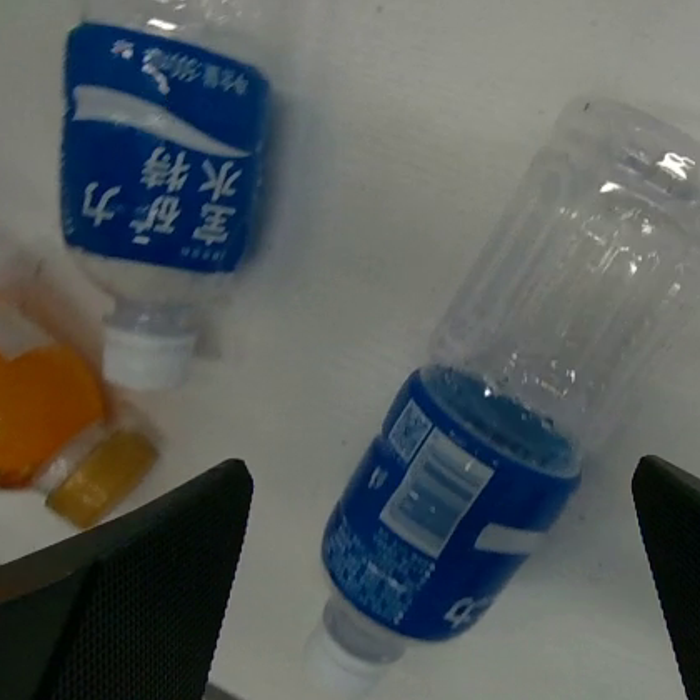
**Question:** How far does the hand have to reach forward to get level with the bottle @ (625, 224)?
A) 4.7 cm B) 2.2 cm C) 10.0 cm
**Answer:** C) 10.0 cm

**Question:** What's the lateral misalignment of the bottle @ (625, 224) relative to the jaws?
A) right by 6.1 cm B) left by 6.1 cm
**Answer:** A) right by 6.1 cm

